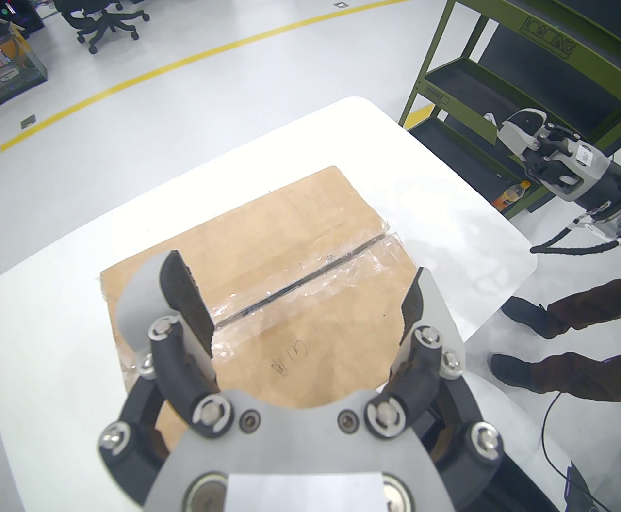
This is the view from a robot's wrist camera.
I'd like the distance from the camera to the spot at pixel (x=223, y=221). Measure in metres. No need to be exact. Its depth is about 0.27 metres.
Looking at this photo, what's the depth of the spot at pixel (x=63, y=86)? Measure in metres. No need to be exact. Estimated at 1.57 metres.
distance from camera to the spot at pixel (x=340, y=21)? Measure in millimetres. I'd estimate 1989 millimetres.
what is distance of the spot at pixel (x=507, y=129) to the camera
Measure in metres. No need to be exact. Roughly 0.27 metres from the viewpoint.
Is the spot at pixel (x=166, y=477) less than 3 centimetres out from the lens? No
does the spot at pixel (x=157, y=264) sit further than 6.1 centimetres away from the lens Yes
